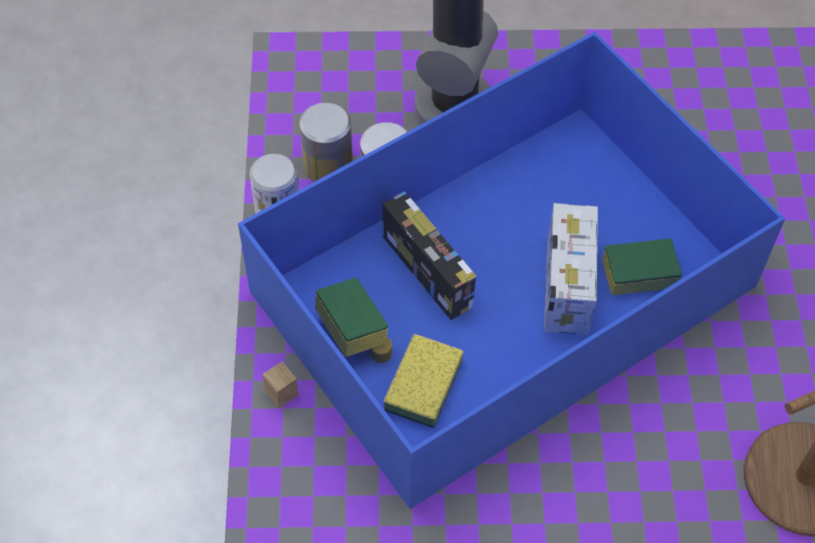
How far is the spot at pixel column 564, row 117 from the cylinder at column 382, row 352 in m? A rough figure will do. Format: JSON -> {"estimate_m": 0.5}
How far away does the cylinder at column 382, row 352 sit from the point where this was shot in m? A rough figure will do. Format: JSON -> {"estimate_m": 1.8}
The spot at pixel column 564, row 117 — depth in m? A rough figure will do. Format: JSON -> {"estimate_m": 2.1}
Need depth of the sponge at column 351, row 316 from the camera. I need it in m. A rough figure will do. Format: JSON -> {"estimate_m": 1.8}
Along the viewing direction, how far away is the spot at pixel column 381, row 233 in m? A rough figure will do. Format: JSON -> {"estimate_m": 2.0}
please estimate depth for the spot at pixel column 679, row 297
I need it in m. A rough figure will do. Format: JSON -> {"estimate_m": 1.8}
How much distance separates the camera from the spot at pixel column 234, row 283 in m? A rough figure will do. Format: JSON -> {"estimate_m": 2.8}
